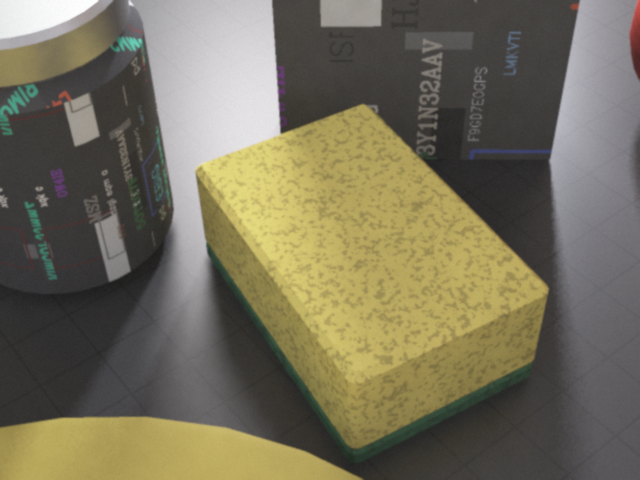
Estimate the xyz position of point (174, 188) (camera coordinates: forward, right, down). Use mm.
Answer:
(352, -52, -18)

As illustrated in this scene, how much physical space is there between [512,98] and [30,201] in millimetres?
163

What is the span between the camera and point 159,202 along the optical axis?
0.315 meters

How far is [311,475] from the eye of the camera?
0.248m

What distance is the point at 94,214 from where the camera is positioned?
0.292 meters

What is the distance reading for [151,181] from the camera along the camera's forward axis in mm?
306

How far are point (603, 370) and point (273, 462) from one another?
105 millimetres

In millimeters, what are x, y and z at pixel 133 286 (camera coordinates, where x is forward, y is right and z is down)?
(319, -60, 15)

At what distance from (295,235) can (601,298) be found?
102 millimetres

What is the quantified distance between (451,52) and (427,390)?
0.120 meters

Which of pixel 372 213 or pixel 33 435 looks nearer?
pixel 33 435

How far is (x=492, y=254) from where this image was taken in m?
0.272

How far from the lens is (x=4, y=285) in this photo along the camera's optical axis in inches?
12.29

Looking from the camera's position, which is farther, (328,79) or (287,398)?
(328,79)

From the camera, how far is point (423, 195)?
0.289 m

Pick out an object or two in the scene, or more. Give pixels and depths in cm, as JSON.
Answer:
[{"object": "sponge", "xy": [369, 278], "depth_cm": 26.7}]

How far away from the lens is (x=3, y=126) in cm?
26.3

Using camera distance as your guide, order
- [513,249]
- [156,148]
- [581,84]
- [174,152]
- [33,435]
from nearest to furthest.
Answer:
[33,435] < [156,148] < [513,249] < [174,152] < [581,84]
